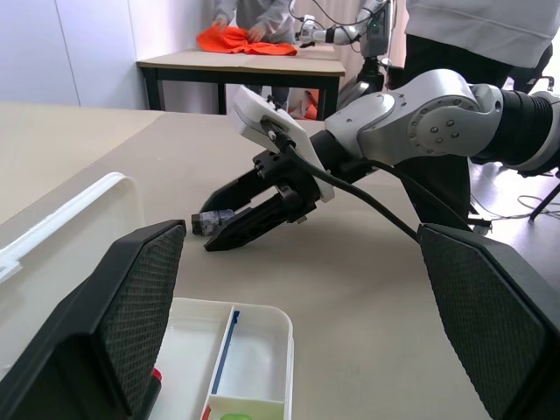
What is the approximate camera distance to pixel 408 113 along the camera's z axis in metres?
0.255

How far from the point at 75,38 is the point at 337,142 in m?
0.873

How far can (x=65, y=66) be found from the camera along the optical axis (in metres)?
0.835

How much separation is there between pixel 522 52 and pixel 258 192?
35.99 inches

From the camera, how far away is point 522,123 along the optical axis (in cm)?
26.9

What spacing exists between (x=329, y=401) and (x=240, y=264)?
125 millimetres

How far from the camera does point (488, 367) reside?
69 mm

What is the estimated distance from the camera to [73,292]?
0.063m

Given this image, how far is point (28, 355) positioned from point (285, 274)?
8.56 inches

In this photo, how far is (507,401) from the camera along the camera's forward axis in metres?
0.064

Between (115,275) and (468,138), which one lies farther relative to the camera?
(468,138)

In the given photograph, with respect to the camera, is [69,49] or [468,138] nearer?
[468,138]

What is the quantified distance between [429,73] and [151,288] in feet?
0.898

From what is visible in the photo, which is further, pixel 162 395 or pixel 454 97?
pixel 454 97

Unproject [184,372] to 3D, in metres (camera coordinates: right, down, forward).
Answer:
(-0.051, 0.089, 0.190)

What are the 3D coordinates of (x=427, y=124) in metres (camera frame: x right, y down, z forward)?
(0.114, -0.066, 0.259)

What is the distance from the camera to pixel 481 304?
7.1 cm

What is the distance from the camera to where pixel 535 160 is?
27.9 cm

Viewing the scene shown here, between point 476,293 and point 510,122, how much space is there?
258mm

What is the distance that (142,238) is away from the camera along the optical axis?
0.078 meters

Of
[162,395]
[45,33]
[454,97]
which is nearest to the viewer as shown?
[162,395]

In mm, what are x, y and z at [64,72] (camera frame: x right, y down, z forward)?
(-518, -341, 834)

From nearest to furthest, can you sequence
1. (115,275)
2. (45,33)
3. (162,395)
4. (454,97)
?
1. (115,275)
2. (162,395)
3. (454,97)
4. (45,33)
